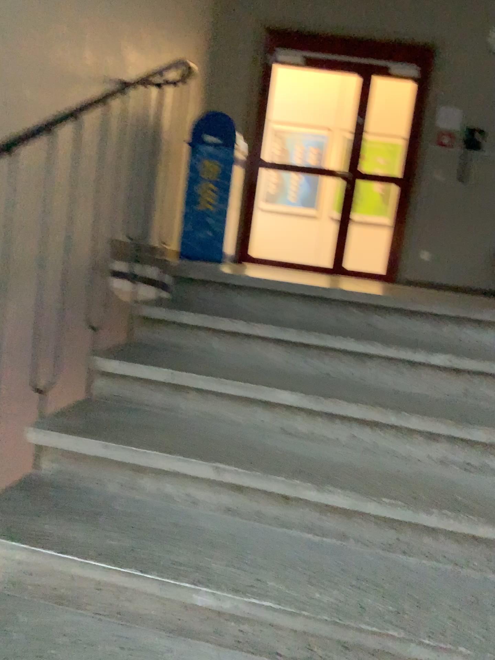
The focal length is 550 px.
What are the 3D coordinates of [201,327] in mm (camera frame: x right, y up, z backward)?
(-179, -18, -2164)

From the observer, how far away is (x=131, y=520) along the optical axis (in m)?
1.46

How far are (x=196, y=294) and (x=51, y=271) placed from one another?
0.65 metres

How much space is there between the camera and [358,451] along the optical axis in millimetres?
1717

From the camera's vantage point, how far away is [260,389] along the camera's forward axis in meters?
1.81

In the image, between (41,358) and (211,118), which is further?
(211,118)

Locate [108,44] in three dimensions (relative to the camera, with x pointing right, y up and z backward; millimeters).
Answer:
(-651, 1312, -2588)

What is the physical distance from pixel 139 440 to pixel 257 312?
33.4 inches

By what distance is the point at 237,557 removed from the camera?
136cm

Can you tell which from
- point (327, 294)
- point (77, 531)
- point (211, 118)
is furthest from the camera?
point (211, 118)

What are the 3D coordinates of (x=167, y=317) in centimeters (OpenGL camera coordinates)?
(-31, 2, -217)

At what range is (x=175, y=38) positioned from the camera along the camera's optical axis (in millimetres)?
3529

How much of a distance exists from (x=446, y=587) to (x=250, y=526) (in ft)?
1.67

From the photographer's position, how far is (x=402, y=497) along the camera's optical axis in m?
1.48

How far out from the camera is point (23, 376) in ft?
7.25

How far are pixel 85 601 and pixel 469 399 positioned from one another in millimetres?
1369

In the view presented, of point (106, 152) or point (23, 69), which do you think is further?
point (106, 152)

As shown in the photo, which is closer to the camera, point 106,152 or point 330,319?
point 330,319

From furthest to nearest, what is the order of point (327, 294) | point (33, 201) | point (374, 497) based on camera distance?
point (327, 294) > point (33, 201) > point (374, 497)

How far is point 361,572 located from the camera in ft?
4.43

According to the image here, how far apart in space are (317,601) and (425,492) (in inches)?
18.2

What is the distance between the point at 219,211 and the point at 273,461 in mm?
2896

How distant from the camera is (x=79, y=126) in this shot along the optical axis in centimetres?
262
